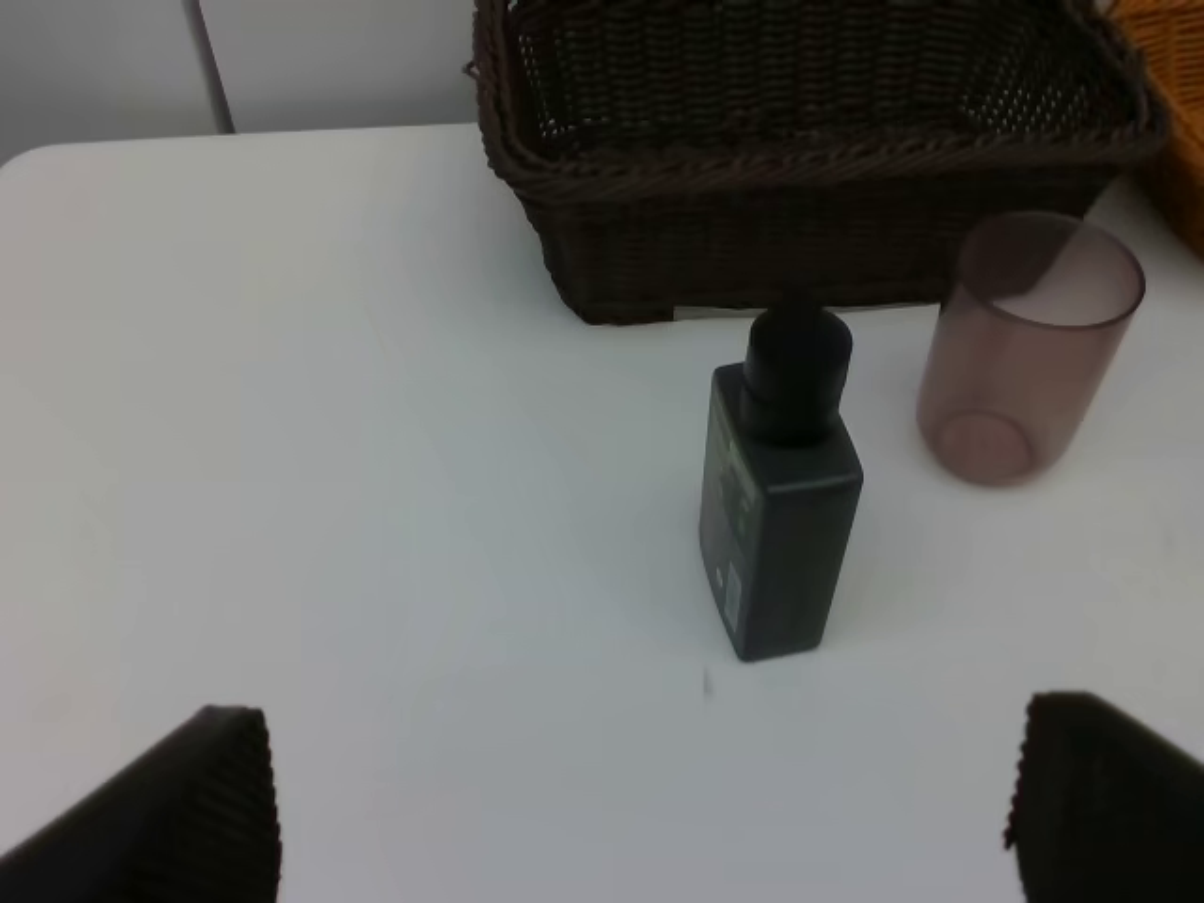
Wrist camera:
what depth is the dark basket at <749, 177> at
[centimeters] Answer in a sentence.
From where the picture was taken, the dark basket at <749, 177> is about 46.5 cm away.

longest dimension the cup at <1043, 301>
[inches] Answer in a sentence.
The span of the cup at <1043, 301> along its longest direction is 4.4 in.

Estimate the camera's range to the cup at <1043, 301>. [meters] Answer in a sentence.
The cup at <1043, 301> appears at a camera distance of 0.460 m.

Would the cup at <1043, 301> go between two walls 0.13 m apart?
Yes

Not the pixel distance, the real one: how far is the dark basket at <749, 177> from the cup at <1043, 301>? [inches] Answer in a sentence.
Measured in 3D, the distance from the dark basket at <749, 177> to the cup at <1043, 301> is 5.0 in.

